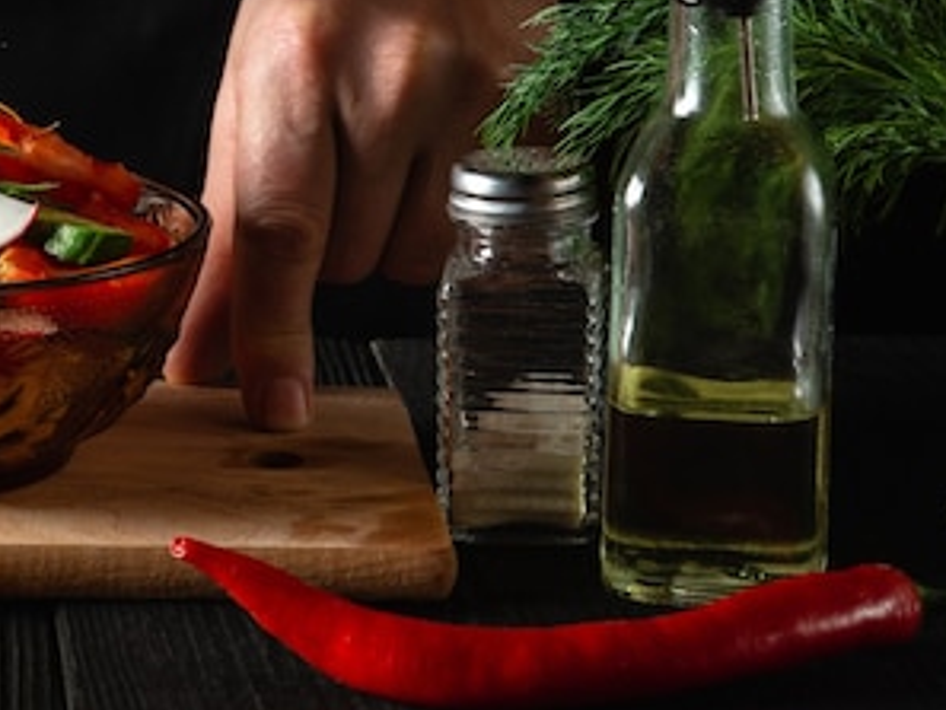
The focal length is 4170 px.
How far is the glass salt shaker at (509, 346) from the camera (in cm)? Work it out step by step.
Opposite edges: (519, 148), (519, 541)
Real span ≈ 11.3 cm
Apparent span = 541 - 148 = 393 px
Distance = focal length × real span / apparent span = 4170 × 11.3 / 393 = 119.9 cm
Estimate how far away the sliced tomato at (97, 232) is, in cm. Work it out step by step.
Opposite edges: (42, 234), (170, 242)
Real span ≈ 3.8 cm
Apparent span = √((170 - 42)² + (242 - 234)²) = 128 px
Distance = focal length × real span / apparent span = 4170 × 3.8 / 128 = 123.8 cm
